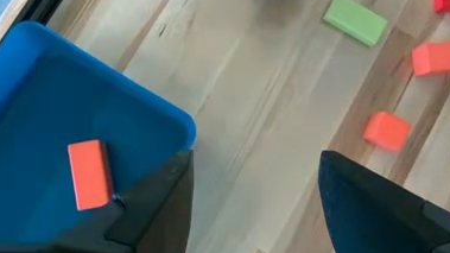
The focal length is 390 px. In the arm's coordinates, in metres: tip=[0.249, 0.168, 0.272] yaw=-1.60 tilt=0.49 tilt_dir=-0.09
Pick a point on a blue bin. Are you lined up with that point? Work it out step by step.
Blue bin: at (1, 134)
Spot straight below the gripper: (229, 162)
Offset right in the image ≈ -0.229 m
Offset up in the image ≈ 0.027 m
Image right, in the arm's axes = (cos(yaw), sin(yaw)) = (cos(-1.60), sin(-1.60)) = (-0.029, -1.000)
Image up, in the arm's axes = (-sin(yaw), cos(yaw)) = (1.000, -0.029)
Move = offset right × image right + offset up × image up = -0.229 × (-0.029, -1.000) + 0.027 × (1.000, -0.029) = (0.034, 0.228) m
Target = tip + move = (0.249, 0.168) + (0.034, 0.228) = (0.283, 0.396) m
Distance to move = √(0.034² + 0.228²) = 0.231 m
Lined up (within 0.02 m)? 0.231 ≥ 0.02, so no
